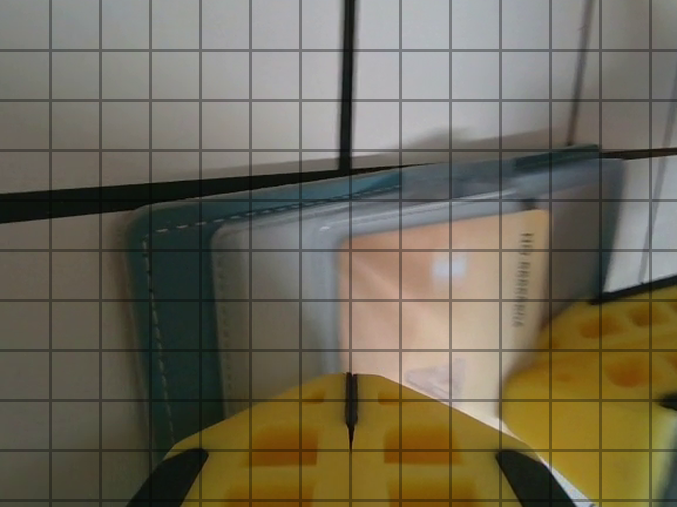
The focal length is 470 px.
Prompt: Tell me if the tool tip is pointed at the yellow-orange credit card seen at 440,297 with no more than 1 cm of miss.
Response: Nope

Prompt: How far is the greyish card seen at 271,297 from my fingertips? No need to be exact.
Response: Approx. 3 cm

